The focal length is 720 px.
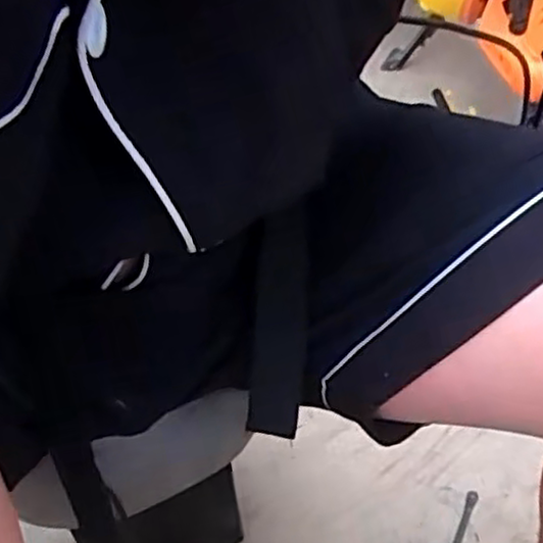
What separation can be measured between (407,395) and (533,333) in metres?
0.084

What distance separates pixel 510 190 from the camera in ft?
1.413

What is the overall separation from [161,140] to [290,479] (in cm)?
71.1

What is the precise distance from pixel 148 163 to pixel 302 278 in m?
0.171

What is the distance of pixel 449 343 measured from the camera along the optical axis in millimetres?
424

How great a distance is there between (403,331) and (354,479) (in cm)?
52.2

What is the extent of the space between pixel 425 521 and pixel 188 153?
70.2 centimetres

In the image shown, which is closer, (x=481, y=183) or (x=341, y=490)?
(x=481, y=183)

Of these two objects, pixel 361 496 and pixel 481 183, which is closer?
pixel 481 183

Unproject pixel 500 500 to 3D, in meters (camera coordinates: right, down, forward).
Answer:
(0.275, 0.275, 0.855)

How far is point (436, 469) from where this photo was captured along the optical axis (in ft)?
2.933

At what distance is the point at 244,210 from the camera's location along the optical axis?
28.2cm

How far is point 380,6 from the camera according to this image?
0.865 feet

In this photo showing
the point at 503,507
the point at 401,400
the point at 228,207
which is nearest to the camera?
the point at 228,207

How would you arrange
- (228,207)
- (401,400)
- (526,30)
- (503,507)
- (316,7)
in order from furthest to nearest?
(526,30) → (503,507) → (401,400) → (228,207) → (316,7)

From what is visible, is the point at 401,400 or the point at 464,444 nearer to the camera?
the point at 401,400

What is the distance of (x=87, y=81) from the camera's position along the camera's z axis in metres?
0.227

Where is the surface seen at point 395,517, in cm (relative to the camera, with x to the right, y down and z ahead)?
(14.8, 29.4, 84.7)

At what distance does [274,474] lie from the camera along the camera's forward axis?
0.893 m

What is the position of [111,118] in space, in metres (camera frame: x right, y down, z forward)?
(-0.053, -0.050, 0.240)

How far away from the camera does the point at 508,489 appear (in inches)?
34.03

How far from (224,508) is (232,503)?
0.011m

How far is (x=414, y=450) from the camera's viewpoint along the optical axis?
922 millimetres
